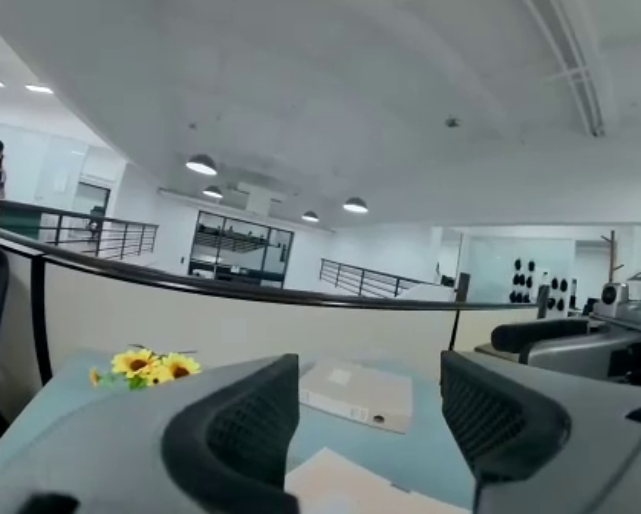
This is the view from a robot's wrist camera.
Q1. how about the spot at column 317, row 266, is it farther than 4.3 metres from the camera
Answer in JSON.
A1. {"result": true}

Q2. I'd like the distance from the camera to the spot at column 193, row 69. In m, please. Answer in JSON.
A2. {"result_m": 2.72}

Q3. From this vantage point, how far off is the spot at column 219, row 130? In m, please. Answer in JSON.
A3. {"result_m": 4.49}

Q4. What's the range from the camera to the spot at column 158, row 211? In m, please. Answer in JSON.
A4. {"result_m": 6.23}

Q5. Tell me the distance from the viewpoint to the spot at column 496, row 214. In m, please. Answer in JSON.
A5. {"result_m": 2.88}

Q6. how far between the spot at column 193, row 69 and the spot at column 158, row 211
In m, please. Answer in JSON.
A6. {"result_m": 4.71}

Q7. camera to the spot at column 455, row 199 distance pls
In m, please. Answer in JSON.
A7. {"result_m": 3.60}

